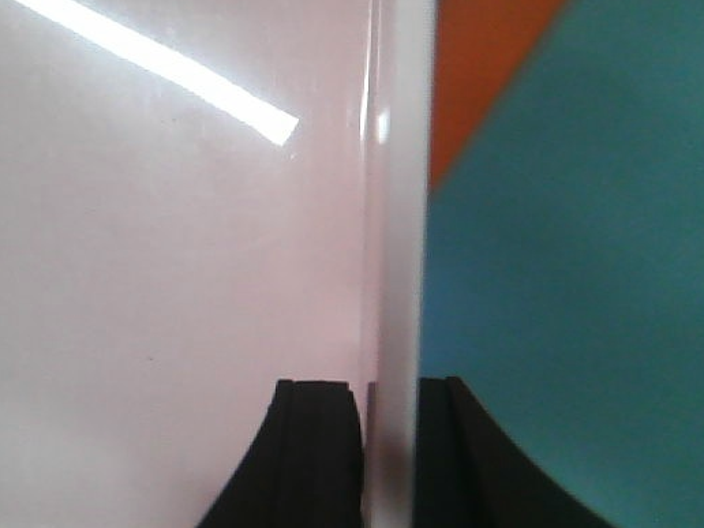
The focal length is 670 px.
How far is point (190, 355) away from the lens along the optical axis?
195 mm

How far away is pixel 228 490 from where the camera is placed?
8.5 centimetres

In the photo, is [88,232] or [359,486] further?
[88,232]

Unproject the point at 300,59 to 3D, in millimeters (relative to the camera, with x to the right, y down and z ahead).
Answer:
(-14, -55, 182)

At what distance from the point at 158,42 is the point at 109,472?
0.119m

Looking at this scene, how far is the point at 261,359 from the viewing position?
7.81 inches

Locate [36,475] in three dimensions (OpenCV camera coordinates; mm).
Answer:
(-87, 59, 193)

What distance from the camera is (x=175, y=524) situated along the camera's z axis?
19.8 cm

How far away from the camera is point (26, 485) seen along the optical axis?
0.194m

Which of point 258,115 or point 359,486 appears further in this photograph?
point 258,115

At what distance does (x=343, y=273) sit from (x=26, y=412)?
0.094 m

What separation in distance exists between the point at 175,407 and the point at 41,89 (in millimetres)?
94

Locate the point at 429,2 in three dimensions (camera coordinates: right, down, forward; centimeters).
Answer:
(1.2, -4.1, 10.4)

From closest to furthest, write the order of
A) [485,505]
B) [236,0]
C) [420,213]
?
[485,505] → [420,213] → [236,0]

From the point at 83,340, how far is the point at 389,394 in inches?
4.81

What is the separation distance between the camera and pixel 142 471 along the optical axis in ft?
0.643

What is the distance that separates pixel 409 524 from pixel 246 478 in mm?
21

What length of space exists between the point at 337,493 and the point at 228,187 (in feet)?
0.391

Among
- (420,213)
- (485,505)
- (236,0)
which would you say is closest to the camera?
(485,505)

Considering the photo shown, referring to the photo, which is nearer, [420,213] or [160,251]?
[420,213]

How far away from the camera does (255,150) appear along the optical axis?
185mm

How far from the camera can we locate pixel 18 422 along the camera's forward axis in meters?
0.191

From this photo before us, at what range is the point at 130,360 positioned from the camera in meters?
0.193
